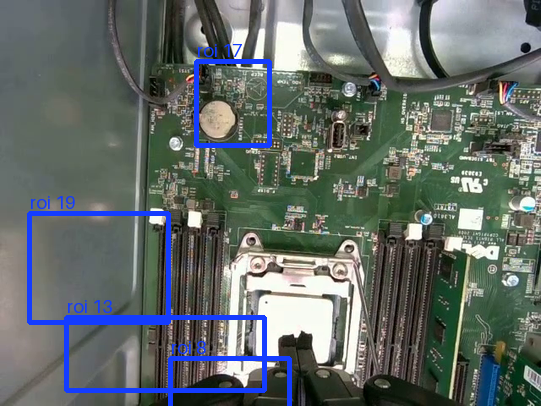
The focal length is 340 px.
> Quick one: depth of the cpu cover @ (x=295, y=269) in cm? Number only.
18.6
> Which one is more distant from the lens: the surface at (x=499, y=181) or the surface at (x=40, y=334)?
surface at (x=499, y=181)
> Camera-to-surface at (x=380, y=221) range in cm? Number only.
18.8
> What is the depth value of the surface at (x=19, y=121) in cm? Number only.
10.0
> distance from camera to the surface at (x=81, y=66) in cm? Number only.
12.9
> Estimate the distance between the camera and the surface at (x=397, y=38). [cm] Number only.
18.9
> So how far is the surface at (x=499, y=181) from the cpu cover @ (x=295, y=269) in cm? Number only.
12.2
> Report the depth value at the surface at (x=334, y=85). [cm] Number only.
18.2
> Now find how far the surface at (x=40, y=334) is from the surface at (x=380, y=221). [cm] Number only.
16.4
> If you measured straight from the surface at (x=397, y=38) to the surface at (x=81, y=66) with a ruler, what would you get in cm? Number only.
16.4
